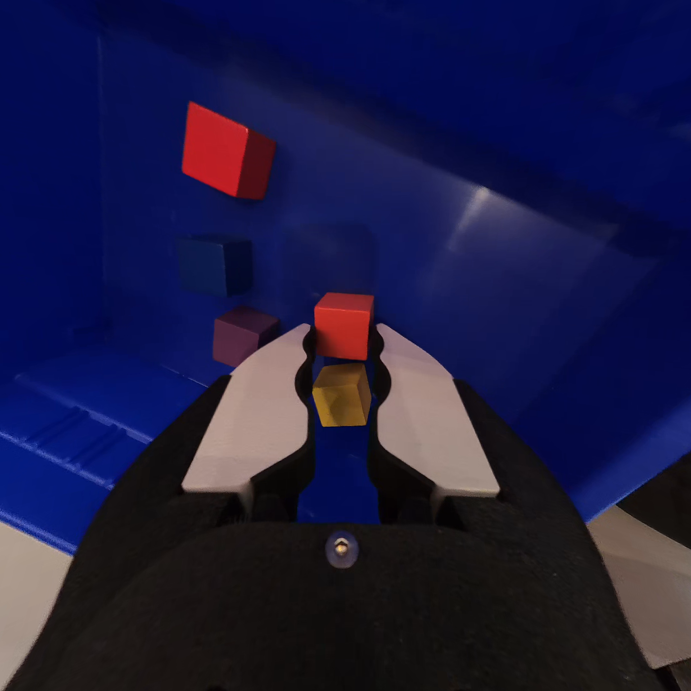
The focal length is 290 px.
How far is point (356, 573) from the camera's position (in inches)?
1.83

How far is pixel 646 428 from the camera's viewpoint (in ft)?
0.334

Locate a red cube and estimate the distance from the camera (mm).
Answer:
(342, 325), 131 mm

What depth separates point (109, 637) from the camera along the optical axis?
4.0 cm

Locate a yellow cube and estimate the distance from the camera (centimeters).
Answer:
(340, 396), 14.8 centimeters

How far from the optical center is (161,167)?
0.147m

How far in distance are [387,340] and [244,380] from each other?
55 millimetres

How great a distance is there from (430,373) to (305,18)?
0.117 meters

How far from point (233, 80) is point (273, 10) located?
1.68 inches

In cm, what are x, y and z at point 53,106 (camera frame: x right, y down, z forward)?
(-12.7, -10.4, 12.6)

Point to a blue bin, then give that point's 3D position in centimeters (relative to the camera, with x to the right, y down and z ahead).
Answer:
(486, 299), at (6.8, -2.2, 14.0)

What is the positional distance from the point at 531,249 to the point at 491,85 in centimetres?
6.9

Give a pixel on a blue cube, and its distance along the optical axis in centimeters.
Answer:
(213, 267), 13.4 centimeters

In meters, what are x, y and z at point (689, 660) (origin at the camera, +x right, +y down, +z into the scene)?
(0.260, 0.238, 0.219)

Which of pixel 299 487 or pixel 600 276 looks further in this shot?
pixel 600 276

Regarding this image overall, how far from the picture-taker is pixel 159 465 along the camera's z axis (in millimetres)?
66

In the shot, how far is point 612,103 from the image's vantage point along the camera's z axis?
7.0 centimetres

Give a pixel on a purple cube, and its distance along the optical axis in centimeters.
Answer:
[239, 334], 14.6 centimeters

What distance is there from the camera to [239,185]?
0.118m

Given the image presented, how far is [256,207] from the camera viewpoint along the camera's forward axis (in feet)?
0.476

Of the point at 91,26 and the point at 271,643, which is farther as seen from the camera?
the point at 91,26

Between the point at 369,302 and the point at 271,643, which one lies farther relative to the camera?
the point at 369,302
